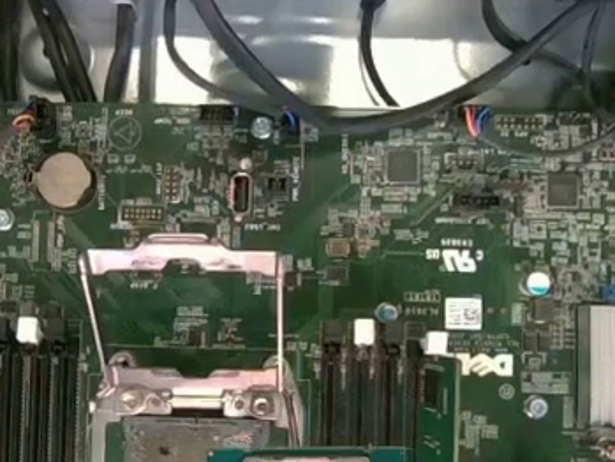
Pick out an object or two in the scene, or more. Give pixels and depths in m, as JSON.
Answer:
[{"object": "cpu cover", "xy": [182, 256], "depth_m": 0.244}]

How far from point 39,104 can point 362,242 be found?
0.405 feet

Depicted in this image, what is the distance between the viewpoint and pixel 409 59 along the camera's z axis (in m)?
0.277

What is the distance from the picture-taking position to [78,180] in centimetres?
24.8

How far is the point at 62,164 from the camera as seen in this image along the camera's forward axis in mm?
249

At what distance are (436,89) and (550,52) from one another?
43 millimetres

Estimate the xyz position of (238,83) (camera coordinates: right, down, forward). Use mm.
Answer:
(-27, -56, 272)

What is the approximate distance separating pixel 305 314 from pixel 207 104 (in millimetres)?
84

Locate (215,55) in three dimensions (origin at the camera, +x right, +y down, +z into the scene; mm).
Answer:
(-36, -68, 274)

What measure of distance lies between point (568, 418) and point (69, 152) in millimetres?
204

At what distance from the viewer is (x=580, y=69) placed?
10.23 inches

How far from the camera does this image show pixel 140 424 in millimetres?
241

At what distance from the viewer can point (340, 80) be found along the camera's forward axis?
0.900 ft

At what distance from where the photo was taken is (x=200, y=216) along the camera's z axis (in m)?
0.255

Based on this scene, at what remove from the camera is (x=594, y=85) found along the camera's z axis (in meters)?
0.261

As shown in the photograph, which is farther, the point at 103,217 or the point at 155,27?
the point at 155,27

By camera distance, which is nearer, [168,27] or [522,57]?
[522,57]
